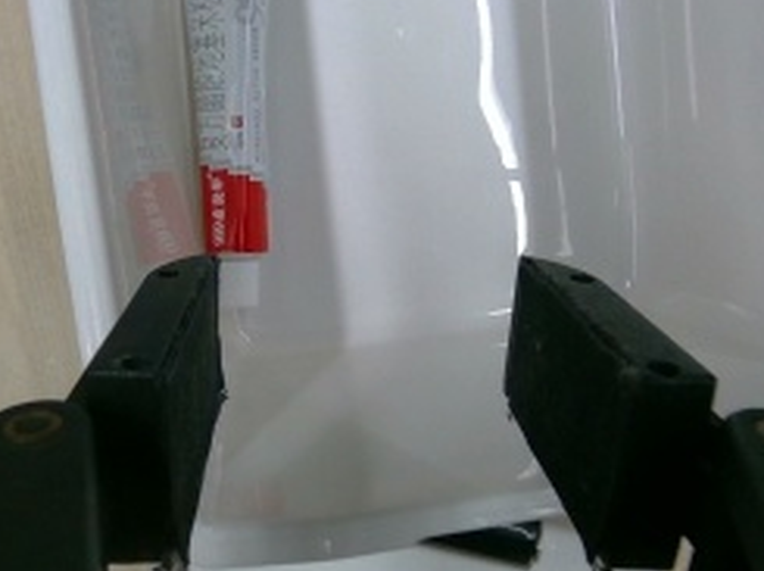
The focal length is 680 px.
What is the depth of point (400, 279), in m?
0.248
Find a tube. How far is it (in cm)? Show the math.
Pixel: (226, 85)
Edge pixels: (192, 81), (267, 82)
Span in the image = sqrt((267 - 192)**2 + (82 - 81)**2) = 75 px
Actual span ~ 2.5 cm
Depth = focal length * actual span / span in the image = 680 * 2.5 / 75 = 22.7 cm
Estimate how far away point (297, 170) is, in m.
0.242
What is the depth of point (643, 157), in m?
0.250
